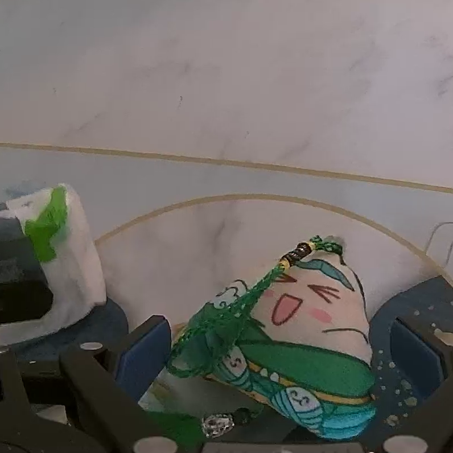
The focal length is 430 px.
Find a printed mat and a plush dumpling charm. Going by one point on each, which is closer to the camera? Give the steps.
Printed mat: at (444, 313), depth ≈ 18.2 cm
Plush dumpling charm: at (307, 331), depth ≈ 13.7 cm
Comparison: 13.7 < 18.2
Answer: plush dumpling charm
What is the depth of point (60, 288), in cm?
17.1
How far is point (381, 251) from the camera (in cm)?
20.2
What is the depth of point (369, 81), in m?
0.276
